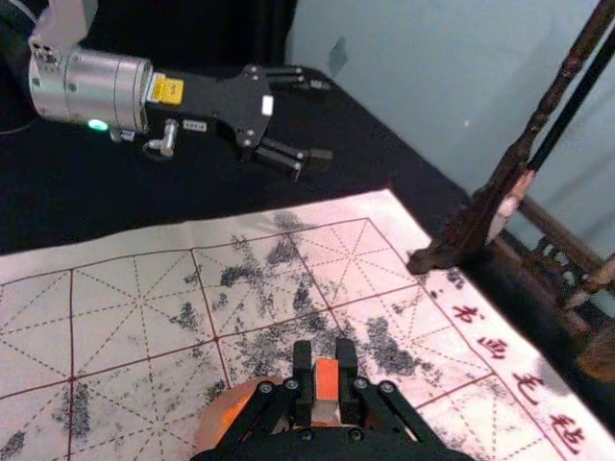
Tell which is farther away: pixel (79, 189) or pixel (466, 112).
pixel (466, 112)
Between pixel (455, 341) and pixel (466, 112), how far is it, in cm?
about 30.0 cm
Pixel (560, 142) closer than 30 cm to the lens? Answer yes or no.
no
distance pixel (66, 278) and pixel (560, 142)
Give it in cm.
about 48.0 cm
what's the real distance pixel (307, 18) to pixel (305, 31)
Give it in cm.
about 2.5 cm
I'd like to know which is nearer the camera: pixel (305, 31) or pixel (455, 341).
pixel (455, 341)
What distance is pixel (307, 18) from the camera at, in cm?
about 79.6 cm
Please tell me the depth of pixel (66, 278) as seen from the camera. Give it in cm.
about 31.3 cm
